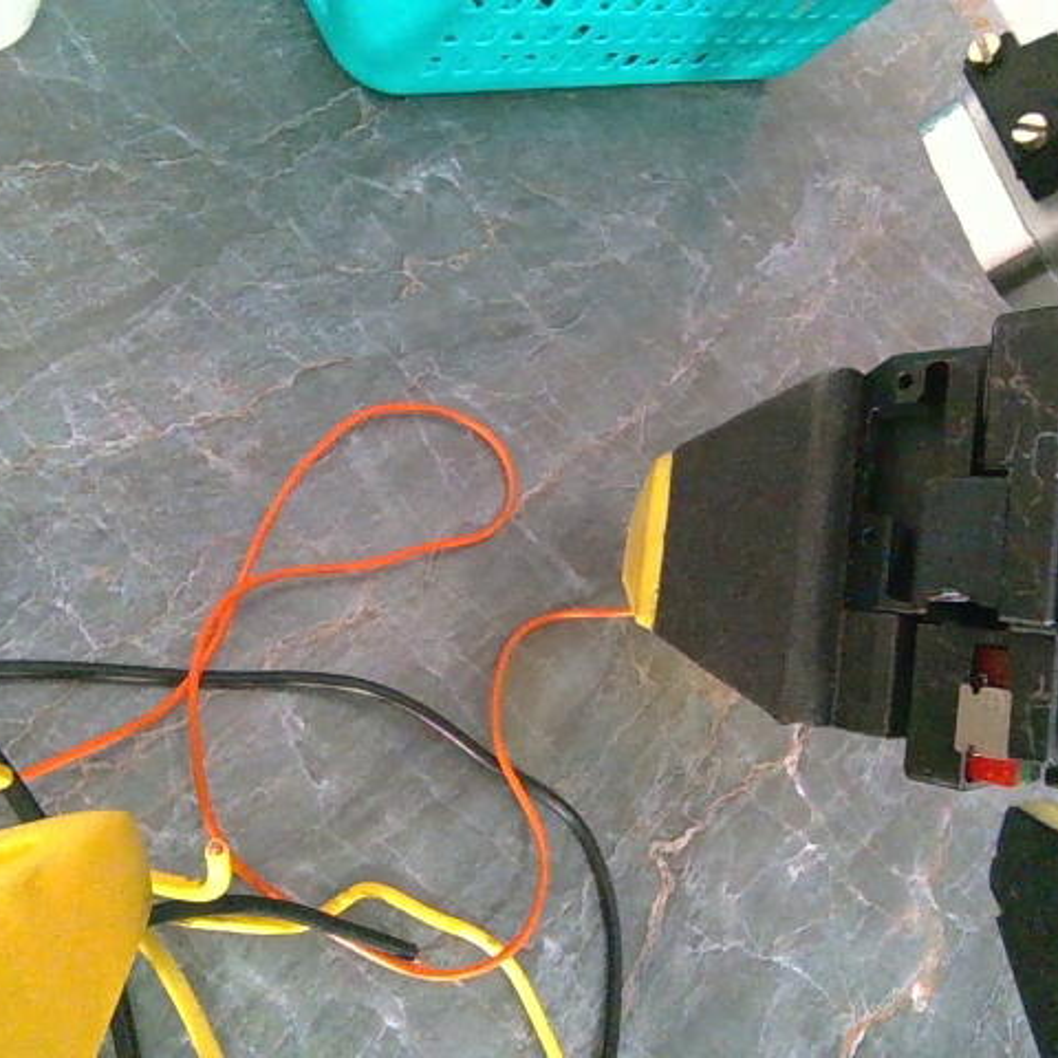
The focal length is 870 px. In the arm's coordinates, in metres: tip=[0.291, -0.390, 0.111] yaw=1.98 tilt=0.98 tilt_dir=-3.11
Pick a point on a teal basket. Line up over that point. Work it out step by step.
Teal basket: at (404, 45)
Spot straight below the gripper: (341, 887)
Error right in the image ~ -0.011 m, ignoring height (the point only appears right of the landing spot because of the viewpoint)
Error up in the image ~ 0.200 m
Image right, in the arm's axes = (cos(yaw), sin(yaw)) = (cos(1.98), sin(1.98)) = (-0.398, 0.917)
Image up, in the arm's axes = (-sin(yaw), cos(yaw)) = (-0.917, -0.398)
Move = error right * image right + error up * image up = -0.011 * (-0.398, 0.917) + 0.200 * (-0.917, -0.398) = (-0.179, -0.090) m
Goal = tip + move = (0.291, -0.390) + (-0.179, -0.090) = (0.112, -0.480) m
Length of the move = sqrt((-0.179)**2 + (-0.090)**2) = 0.200 m
Lined up before moving (within 0.02 m)? 0.200 >= 0.02, so no
